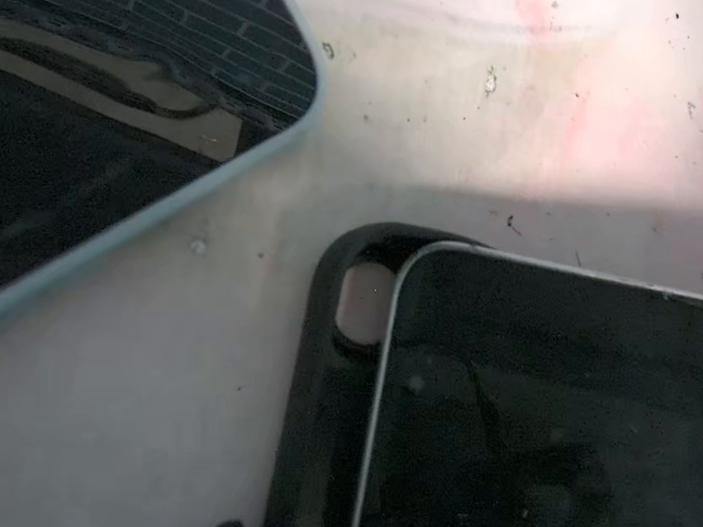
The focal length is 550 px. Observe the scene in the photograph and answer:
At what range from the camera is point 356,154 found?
0.12 m

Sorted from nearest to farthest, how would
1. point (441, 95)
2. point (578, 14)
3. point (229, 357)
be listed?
1. point (229, 357)
2. point (441, 95)
3. point (578, 14)

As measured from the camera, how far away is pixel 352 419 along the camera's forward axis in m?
0.11

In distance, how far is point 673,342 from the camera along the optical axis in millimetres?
109

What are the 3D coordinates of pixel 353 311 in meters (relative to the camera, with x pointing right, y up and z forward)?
(0.002, -0.009, 0.119)

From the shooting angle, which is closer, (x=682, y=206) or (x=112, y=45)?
(x=112, y=45)

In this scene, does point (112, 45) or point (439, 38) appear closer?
point (112, 45)

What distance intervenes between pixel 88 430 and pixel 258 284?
3.3cm

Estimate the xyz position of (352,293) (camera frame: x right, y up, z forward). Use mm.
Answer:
(1, -6, 120)

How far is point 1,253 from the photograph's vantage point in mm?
89

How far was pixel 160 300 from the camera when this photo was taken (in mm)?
106

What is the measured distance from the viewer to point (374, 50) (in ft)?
0.42

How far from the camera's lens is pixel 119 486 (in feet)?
0.33

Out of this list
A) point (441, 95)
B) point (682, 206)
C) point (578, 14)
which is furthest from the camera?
point (682, 206)

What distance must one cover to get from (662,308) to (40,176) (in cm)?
11.3

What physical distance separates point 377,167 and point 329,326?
3.5 centimetres

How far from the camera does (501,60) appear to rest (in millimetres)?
147

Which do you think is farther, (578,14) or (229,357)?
(578,14)

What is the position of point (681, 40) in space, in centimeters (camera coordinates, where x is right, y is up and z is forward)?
(13.2, 8.4, 19.5)

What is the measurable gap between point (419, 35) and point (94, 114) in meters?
0.07

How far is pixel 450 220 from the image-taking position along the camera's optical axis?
5.31 inches

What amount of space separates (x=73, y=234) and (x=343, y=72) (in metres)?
0.06

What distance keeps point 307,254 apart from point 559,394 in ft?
0.19
